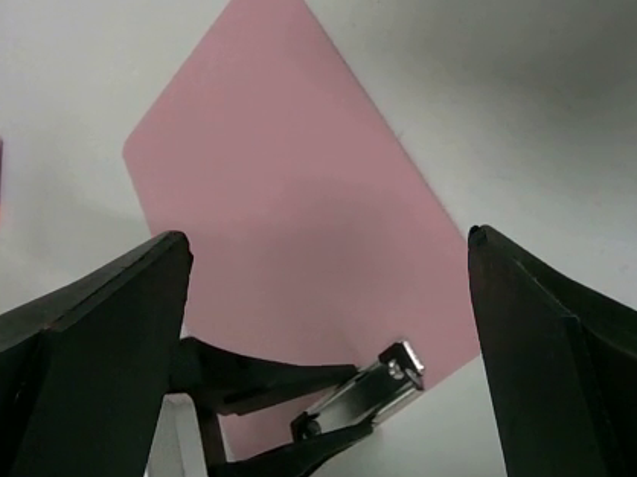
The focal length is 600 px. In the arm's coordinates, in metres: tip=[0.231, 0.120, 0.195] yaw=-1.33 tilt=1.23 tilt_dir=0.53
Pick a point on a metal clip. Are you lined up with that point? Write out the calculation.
Metal clip: at (387, 386)
Going straight down, the gripper lands at: (566, 274)
Gap right in the image: about -0.100 m
Gap up in the image: about -0.054 m
Image right, in the arm's axes = (cos(yaw), sin(yaw)) = (cos(-1.33), sin(-1.33)) = (0.238, -0.971)
Image up, in the arm's axes = (-sin(yaw), cos(yaw)) = (0.971, 0.238)
Move = gap right * image right + gap up * image up = -0.100 * (0.238, -0.971) + (-0.054) * (0.971, 0.238) = (-0.076, 0.084) m
Target = tip + move = (0.231, 0.120) + (-0.076, 0.084) = (0.155, 0.204) m
Distance to move = sqrt((-0.076)^2 + 0.084^2) = 0.113 m
Lined up (within 0.02 m)? 0.113 >= 0.02, so no
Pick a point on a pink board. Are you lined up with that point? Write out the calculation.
Pink board: at (331, 256)
Going straight down, the gripper lands at: (566, 274)
Gap right in the image: about -0.140 m
Gap up in the image: about 0.019 m
Image right, in the arm's axes = (cos(yaw), sin(yaw)) = (cos(-1.33), sin(-1.33)) = (0.238, -0.971)
Image up, in the arm's axes = (-sin(yaw), cos(yaw)) = (0.971, 0.238)
Move = gap right * image right + gap up * image up = -0.140 * (0.238, -0.971) + 0.019 * (0.971, 0.238) = (-0.015, 0.140) m
Target = tip + move = (0.231, 0.120) + (-0.015, 0.140) = (0.216, 0.260) m
Distance to move = sqrt((-0.015)^2 + 0.140^2) = 0.141 m
Lined up (within 0.02 m)? 0.141 >= 0.02, so no
